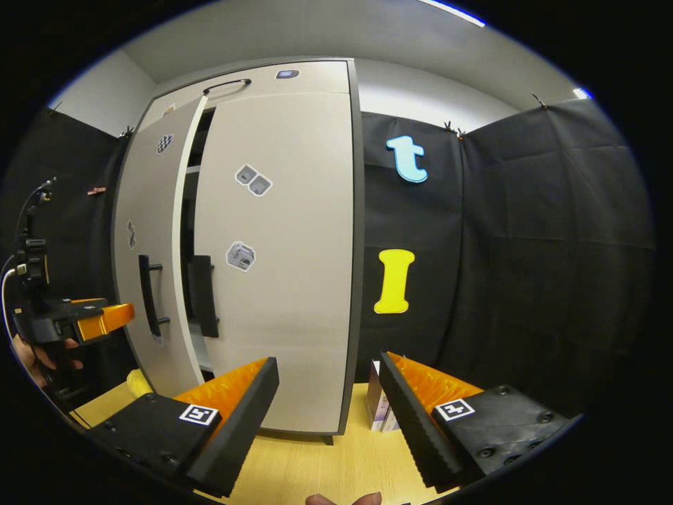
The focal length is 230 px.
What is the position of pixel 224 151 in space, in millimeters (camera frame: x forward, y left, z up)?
(304, 182, 193)

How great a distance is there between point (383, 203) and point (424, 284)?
1.583 ft

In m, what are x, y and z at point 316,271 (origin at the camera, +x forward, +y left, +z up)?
(0.329, 0.029, -0.031)

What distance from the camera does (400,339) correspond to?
1046mm

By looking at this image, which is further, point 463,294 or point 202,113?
point 463,294

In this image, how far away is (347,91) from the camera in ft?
1.057

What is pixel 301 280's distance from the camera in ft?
1.074

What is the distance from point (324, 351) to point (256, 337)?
0.379 ft

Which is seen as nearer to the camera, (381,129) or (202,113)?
(202,113)

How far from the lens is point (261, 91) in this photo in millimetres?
317

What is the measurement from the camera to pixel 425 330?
1061mm

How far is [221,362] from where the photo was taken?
1.055 feet

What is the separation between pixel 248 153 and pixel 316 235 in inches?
7.42

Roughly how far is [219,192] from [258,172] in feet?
0.232

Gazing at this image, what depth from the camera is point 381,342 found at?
1.034 metres

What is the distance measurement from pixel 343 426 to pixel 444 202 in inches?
43.77

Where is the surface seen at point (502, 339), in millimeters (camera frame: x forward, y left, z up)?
(706, -726, -416)

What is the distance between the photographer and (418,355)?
106.9 centimetres

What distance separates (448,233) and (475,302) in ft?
1.348

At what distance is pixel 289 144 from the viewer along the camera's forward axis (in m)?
0.315

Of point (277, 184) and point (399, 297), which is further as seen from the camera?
point (399, 297)
